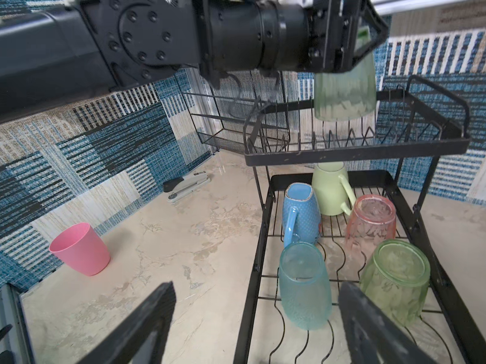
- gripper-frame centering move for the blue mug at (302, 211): Right by 8.3 cm; down by 13.0 cm.
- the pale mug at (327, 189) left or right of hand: Right.
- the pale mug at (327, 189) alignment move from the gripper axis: Right by 15.1 cm; down by 12.7 cm.
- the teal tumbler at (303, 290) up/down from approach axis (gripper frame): Down by 14.6 cm.
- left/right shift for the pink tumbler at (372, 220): Right by 18.9 cm.
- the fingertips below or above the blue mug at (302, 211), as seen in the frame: Below.
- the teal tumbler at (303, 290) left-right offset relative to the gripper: Right by 6.0 cm.
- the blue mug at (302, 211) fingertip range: 29.8 cm.
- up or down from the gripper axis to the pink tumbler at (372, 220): Down.
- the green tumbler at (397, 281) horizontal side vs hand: Right.
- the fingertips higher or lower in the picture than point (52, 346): Higher.
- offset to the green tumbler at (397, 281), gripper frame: Right by 18.0 cm; down by 13.9 cm; forward by 12.1 cm.
